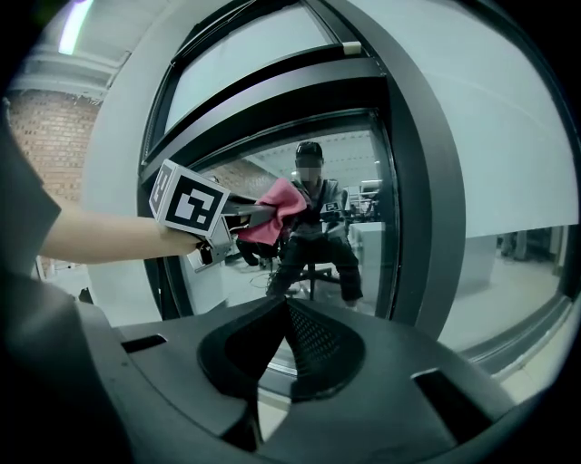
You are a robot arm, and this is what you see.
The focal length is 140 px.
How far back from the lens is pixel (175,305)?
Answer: Roughly 20.5 inches from the viewpoint.
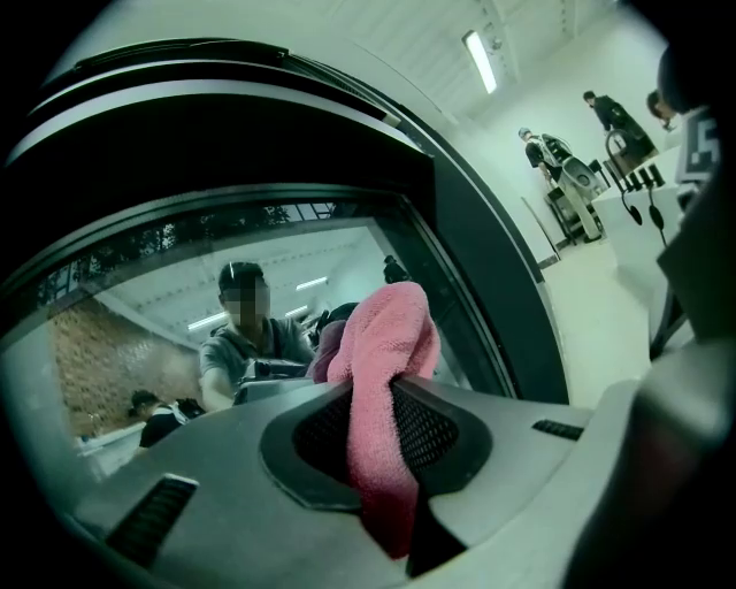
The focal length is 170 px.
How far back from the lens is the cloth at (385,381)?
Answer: Roughly 3.4 inches from the viewpoint.
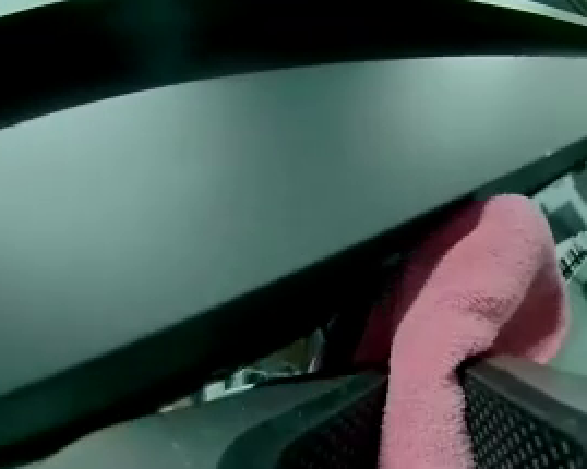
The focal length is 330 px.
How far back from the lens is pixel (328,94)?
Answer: Roughly 3.3 inches from the viewpoint.
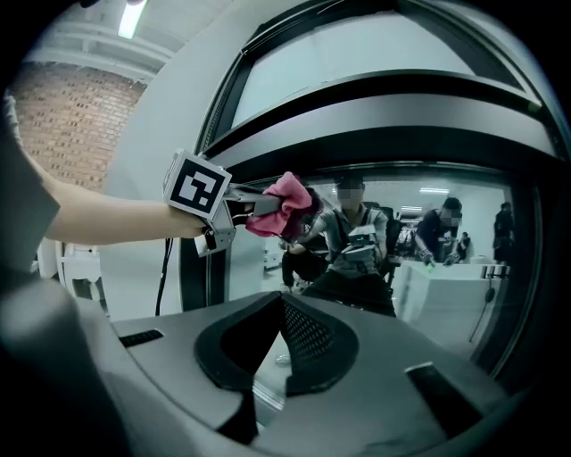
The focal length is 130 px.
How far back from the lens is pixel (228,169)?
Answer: Roughly 10.6 inches from the viewpoint.
